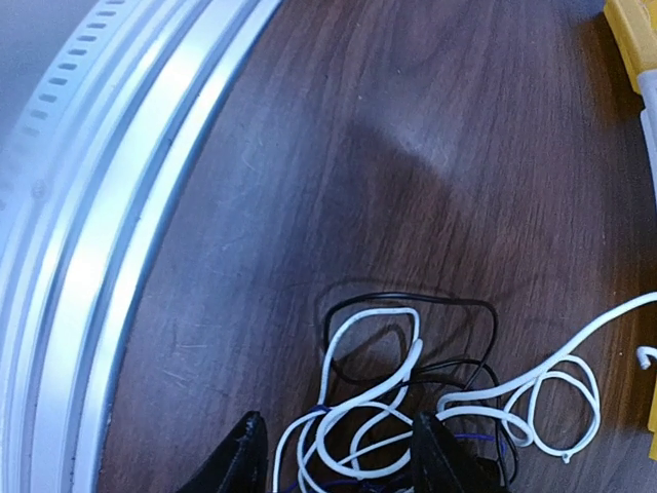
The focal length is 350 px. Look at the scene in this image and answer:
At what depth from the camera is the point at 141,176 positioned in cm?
14.1

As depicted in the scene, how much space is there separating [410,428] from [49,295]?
0.176m

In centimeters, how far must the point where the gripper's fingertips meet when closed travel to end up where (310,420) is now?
4.0

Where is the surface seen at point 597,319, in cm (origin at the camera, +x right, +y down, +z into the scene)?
(14.1, 4.0, 14.6)

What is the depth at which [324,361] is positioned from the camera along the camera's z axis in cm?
13.3

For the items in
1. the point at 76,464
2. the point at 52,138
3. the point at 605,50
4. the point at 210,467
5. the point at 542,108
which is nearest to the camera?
the point at 210,467

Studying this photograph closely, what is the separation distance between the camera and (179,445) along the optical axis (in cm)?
12.1

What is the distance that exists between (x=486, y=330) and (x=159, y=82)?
0.649 feet

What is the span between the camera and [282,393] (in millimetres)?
130

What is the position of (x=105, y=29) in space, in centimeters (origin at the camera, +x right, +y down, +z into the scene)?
(-14.0, -13.2, 15.3)

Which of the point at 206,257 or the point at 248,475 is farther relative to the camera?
the point at 206,257

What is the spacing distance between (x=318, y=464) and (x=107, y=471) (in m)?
0.101

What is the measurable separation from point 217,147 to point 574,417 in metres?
0.222

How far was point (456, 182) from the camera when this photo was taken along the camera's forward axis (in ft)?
0.499

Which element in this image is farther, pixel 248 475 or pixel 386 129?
pixel 386 129

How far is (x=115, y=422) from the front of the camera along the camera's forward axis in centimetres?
12.0

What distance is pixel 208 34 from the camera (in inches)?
6.22

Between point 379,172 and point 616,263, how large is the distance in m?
0.148

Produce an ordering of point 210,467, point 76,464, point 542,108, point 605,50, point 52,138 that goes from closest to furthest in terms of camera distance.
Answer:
1. point 210,467
2. point 76,464
3. point 52,138
4. point 542,108
5. point 605,50

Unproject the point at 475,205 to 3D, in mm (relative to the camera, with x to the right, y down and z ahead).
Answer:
(65, -18, 151)

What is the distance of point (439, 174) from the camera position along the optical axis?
0.499 feet

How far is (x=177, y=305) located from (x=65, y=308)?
0.060 meters

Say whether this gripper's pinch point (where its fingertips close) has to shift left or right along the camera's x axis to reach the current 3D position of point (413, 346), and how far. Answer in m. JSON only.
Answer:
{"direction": "right", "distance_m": 0.030}

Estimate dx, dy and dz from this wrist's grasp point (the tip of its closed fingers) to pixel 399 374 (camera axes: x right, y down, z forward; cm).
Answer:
(2.4, -0.4, 3.7)

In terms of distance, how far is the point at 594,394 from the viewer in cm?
13.7

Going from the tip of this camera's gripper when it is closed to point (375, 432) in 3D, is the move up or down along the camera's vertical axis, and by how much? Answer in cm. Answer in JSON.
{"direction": "down", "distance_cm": 2.4}

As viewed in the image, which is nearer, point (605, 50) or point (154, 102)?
point (154, 102)
